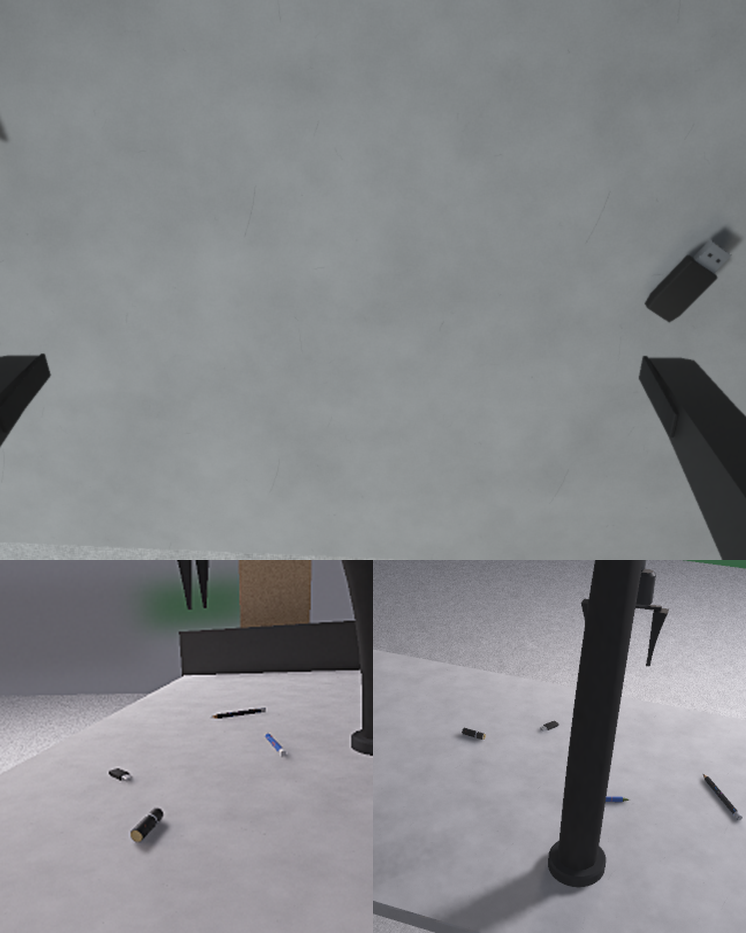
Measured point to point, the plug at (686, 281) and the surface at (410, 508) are 8.3 inches apart.
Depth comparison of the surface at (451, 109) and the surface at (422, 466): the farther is the surface at (422, 466).
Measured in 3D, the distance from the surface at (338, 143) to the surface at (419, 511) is 9.2 inches.
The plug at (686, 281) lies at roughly 13.3 inches from the camera.
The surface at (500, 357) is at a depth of 14.7 inches.
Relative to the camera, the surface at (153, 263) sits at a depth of 14.2 inches.
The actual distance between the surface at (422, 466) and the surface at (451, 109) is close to 8.3 inches.
